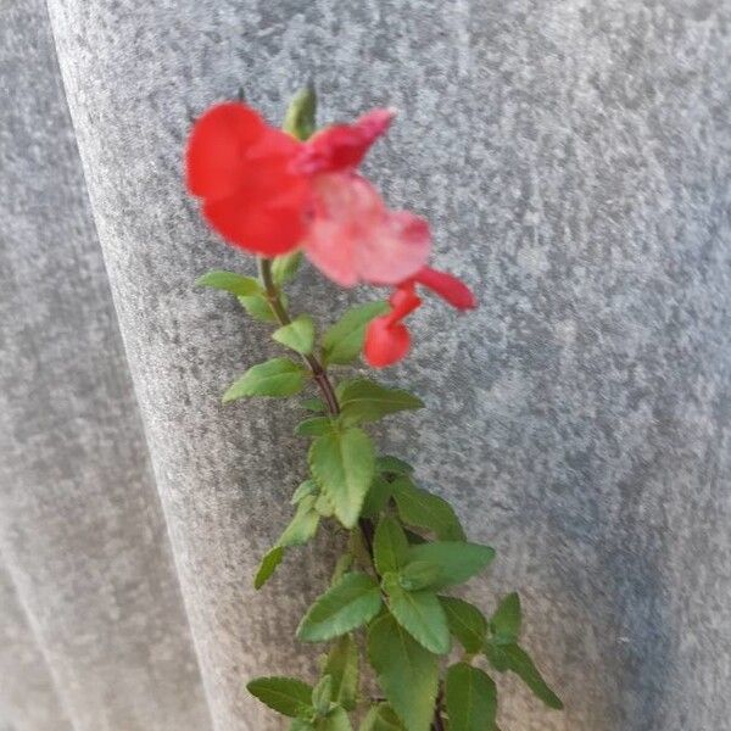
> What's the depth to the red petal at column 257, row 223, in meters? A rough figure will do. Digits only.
0.32
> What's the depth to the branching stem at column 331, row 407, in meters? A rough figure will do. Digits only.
0.41
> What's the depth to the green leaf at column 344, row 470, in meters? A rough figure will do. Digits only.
0.40
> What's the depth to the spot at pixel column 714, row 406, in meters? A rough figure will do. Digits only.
0.42
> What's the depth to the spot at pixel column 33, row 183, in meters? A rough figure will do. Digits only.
0.52
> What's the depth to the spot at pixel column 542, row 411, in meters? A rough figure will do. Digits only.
0.45
